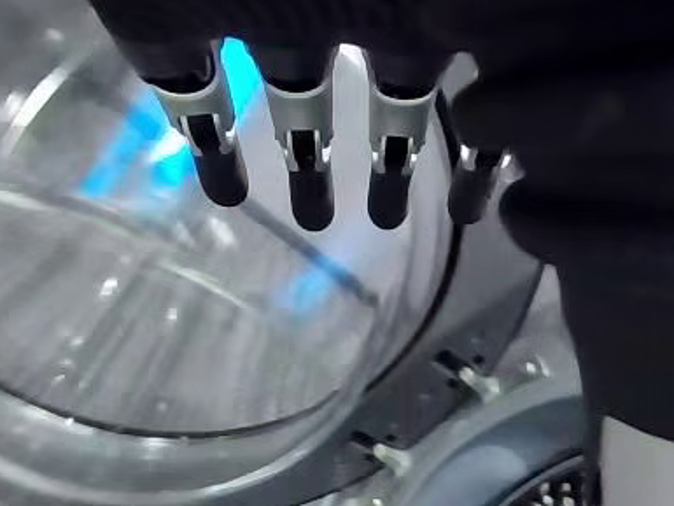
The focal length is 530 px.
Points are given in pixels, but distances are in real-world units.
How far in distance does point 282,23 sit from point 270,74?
4.2 cm

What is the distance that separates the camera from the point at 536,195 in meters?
0.06

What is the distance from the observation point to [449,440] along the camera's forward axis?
13.17 inches

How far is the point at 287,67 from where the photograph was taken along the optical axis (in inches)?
4.53

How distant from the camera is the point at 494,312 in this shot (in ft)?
1.02

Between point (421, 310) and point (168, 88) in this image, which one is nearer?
point (168, 88)

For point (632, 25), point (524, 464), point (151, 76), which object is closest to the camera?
point (632, 25)

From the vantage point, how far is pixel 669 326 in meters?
0.06

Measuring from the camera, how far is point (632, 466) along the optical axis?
7.4cm

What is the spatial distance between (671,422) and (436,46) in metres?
0.06

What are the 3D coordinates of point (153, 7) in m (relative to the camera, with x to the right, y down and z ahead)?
(-0.026, -0.035, 0.084)

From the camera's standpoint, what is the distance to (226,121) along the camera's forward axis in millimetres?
157

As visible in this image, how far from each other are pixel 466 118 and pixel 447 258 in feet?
0.84

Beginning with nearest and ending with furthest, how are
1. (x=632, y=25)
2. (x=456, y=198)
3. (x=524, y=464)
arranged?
(x=632, y=25), (x=456, y=198), (x=524, y=464)

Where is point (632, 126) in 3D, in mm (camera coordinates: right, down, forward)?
(28, -12, 47)

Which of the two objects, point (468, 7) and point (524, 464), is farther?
point (524, 464)

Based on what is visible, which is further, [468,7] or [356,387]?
[356,387]

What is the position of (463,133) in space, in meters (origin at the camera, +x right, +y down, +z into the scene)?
(0.017, -0.016, 0.071)

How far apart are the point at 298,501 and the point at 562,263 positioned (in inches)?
13.88

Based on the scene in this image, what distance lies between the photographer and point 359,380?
35.7 cm

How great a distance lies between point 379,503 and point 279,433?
8.4cm

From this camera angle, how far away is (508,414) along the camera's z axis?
1.021 ft
